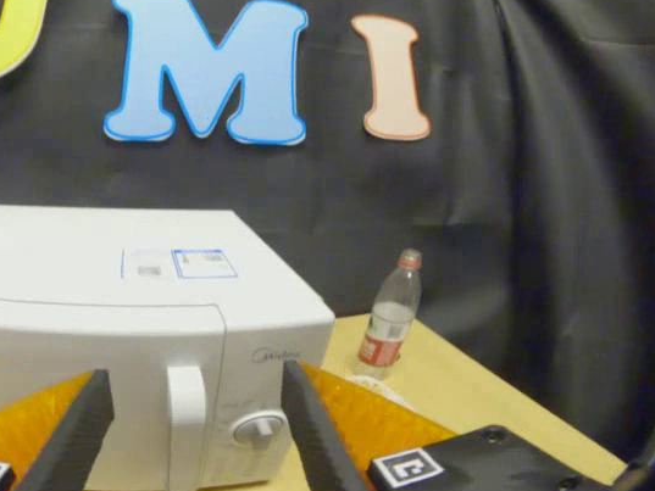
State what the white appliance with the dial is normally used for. Heating food
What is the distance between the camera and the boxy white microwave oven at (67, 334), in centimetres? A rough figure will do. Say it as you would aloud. eighteen centimetres
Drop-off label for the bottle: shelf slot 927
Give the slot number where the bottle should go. Slot 927
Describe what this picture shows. A robot gripper with orange and black fingers is in front of a white appliance on a pale yellow table, with a plastic bottle nearby and big colourful letters on a black curtain behind.
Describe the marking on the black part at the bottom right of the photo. It has a square black-and-white marker with a blocky pattern.
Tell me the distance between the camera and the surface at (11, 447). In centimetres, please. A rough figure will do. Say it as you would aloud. seven centimetres
